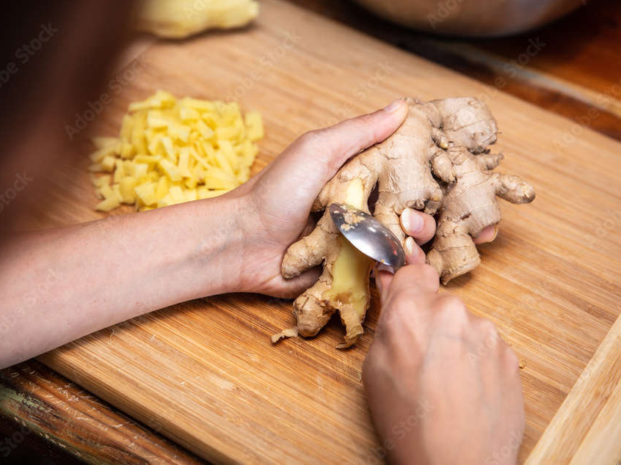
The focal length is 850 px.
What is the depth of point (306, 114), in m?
0.652
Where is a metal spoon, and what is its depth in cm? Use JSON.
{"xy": [368, 235], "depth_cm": 48.5}
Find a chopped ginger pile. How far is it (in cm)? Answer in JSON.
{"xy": [175, 152], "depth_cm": 60.3}
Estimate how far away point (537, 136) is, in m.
0.642
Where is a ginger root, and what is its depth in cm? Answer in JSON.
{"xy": [404, 181], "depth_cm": 51.8}
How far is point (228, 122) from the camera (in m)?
0.634
